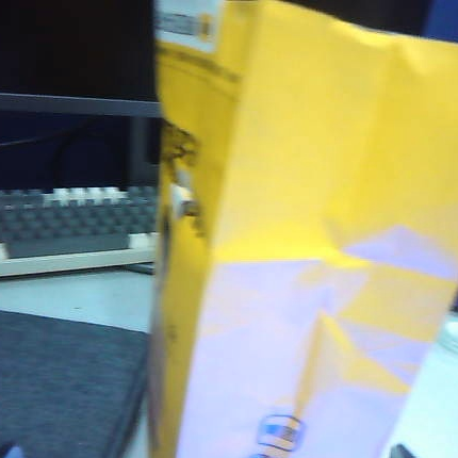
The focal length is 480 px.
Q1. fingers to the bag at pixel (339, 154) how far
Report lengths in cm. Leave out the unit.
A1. 10.1

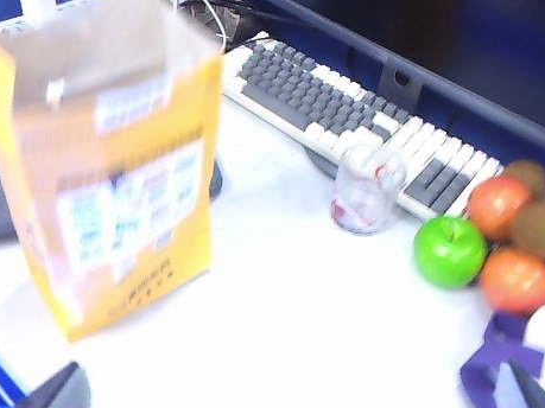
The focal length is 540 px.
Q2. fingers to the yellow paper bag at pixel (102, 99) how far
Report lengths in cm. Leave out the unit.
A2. 29.0

